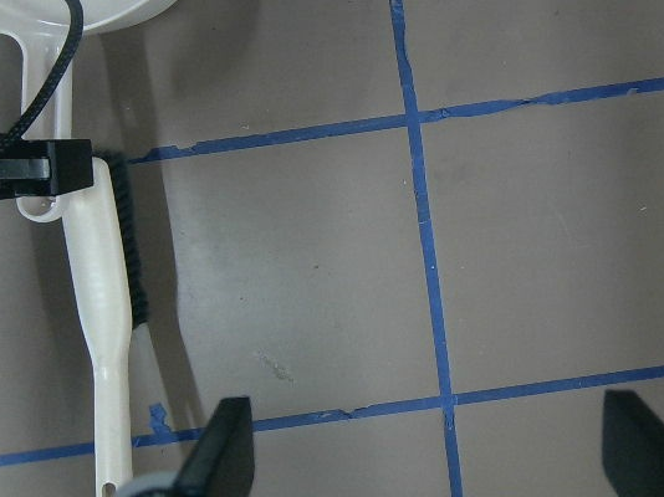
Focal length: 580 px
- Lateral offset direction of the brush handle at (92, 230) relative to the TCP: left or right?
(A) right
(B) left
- B
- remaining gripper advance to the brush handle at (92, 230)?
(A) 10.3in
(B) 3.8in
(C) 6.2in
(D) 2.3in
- A
